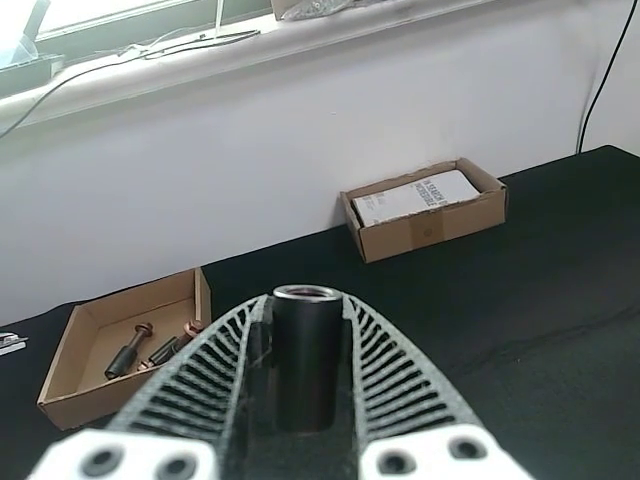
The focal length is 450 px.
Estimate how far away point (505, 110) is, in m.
0.61
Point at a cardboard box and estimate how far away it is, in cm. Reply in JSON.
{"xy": [108, 326], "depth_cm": 54.3}
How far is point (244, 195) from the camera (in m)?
0.59
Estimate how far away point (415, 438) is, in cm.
7.8
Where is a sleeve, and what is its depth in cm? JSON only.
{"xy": [307, 361], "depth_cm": 12.1}
